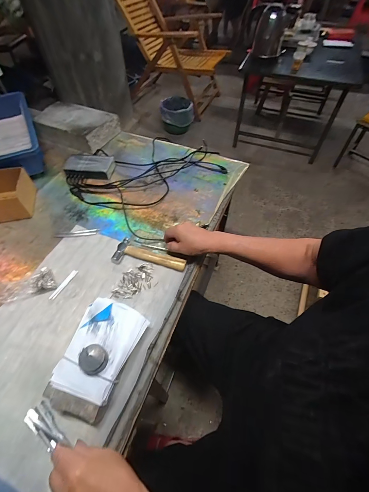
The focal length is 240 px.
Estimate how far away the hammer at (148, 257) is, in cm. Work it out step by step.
Edge pixels: (114, 251), (186, 260)
True size across the view ~ 15.8 cm
Apparent size = sqrt((186 - 114)**2 + (260 - 251)**2) = 73 px
Distance = focal length * true size / apparent size = 240 * 15.8 / 73 = 51.9 cm
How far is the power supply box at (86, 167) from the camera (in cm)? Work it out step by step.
Edge pixels: (64, 165), (113, 168)
True size across the view ~ 14.3 cm
Apparent size = sqrt((113 - 64)**2 + (168 - 165)**2) = 49 px
Distance = focal length * true size / apparent size = 240 * 14.3 / 49 = 70.0 cm
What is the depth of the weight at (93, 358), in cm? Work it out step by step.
Edge pixels: (93, 343), (93, 375)
True size across the view ~ 4.9 cm
Apparent size = 375 - 343 = 32 px
Distance = focal length * true size / apparent size = 240 * 4.9 / 32 = 36.8 cm
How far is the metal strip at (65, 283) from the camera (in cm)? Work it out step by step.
Edge pixels: (76, 270), (49, 300)
True size across the view ~ 8.2 cm
Apparent size = sqrt((76 - 49)**2 + (300 - 270)**2) = 40 px
Distance = focal length * true size / apparent size = 240 * 8.2 / 40 = 49.2 cm
